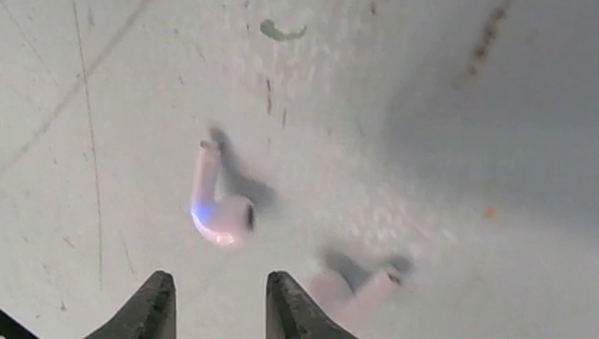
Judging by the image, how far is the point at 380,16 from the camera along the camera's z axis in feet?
0.44

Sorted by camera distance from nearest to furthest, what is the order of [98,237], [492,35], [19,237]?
[492,35]
[98,237]
[19,237]

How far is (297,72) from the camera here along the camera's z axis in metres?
0.15

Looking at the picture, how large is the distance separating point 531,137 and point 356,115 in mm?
38

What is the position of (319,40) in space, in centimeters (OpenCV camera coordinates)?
(0.4, -2.9, 14.5)

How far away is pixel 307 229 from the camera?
0.18 meters

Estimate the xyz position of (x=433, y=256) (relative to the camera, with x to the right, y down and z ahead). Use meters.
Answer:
(0.033, 0.022, 0.162)

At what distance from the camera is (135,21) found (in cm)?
17.0

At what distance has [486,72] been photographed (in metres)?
0.13

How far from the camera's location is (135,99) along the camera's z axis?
18.7 cm

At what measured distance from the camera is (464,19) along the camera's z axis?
0.414 feet

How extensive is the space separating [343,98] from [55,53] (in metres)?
0.10

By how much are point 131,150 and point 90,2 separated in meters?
0.05

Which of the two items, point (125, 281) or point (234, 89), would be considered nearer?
point (234, 89)

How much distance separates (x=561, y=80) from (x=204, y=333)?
0.17m

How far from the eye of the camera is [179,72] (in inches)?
6.76

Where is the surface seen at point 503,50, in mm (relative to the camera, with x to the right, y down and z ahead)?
(38, -22, 126)

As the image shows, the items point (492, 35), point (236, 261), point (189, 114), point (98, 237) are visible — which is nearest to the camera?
point (492, 35)

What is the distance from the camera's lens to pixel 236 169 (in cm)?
18.1

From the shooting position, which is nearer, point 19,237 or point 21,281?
point 19,237

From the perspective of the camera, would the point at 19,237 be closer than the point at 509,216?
No
